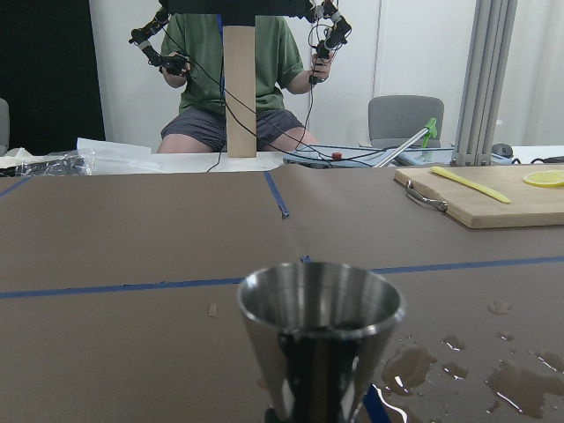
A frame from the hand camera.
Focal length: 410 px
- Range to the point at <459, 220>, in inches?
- Maybe 19.9 inches.
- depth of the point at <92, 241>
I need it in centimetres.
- It's roughly 45.0 centimetres from the lens.
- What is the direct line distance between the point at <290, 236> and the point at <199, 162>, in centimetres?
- Approximately 85.8 centimetres.
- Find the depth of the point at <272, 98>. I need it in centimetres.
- Somewhere near 170.4 centimetres.
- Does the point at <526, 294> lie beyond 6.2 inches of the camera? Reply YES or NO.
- YES
